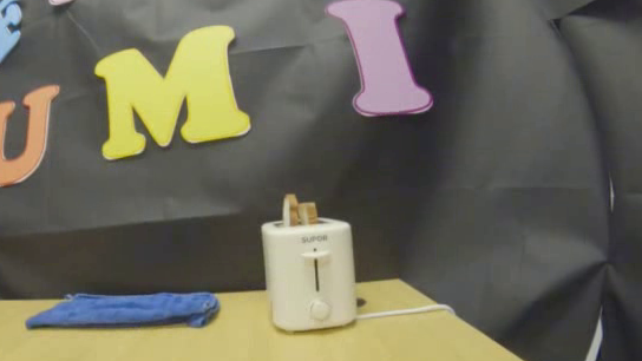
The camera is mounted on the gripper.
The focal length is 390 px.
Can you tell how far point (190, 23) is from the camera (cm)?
About 81.6 cm.
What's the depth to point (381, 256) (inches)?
About 29.7 in.
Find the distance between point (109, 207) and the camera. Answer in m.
About 0.742 m.
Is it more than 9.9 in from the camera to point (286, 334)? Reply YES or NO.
YES.
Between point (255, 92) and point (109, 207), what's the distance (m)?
About 0.429 m.
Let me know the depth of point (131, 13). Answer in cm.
About 83.4 cm.
